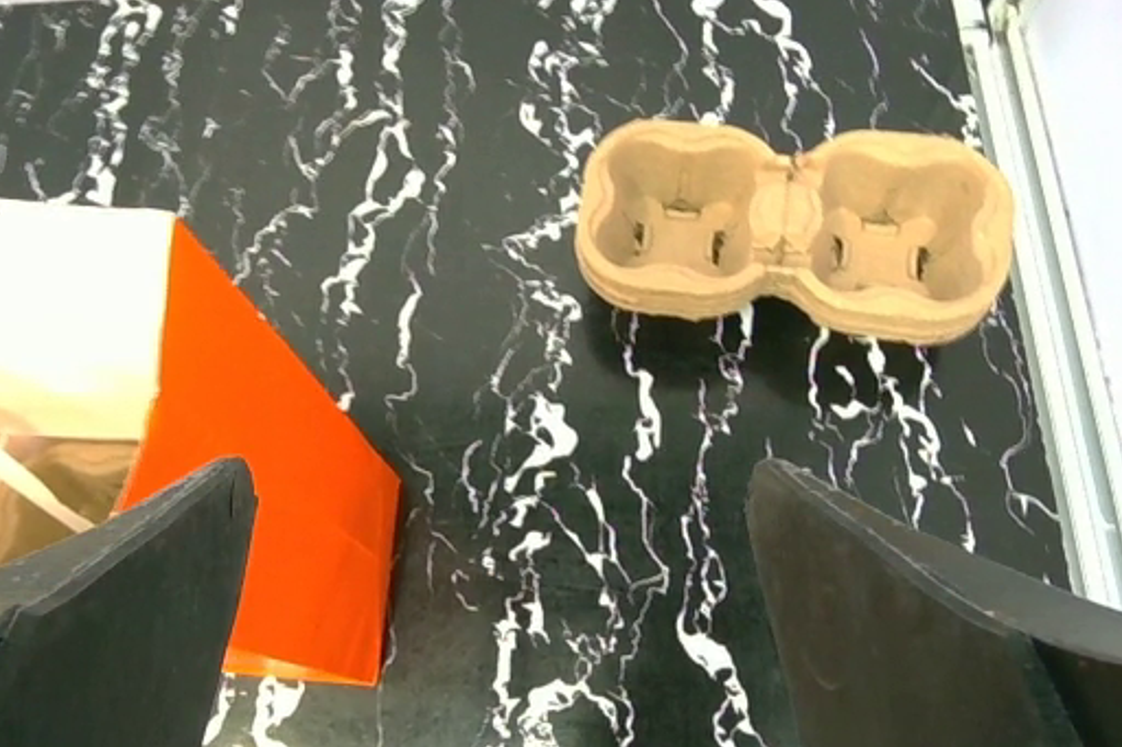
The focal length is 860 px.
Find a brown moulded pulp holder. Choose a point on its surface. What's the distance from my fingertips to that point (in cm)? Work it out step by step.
Where the fingertips would meet: at (498, 478), depth ≈ 14.9 cm
Brown moulded pulp holder: at (796, 235), depth ≈ 43.4 cm
Forward = object depth - fingertip depth = 43.4 - 14.9 = 28.5 cm
Right of the fingertips ≈ 14.8 cm
Down from the fingertips ≈ -8.6 cm
Distance = sqrt(forward^2 + right^2 + down^2) = sqrt(28.5^2 + 14.8^2 + (-8.6)^2) = 33.2 cm
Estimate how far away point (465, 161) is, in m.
0.563
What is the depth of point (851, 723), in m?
0.105
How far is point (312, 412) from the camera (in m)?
0.340
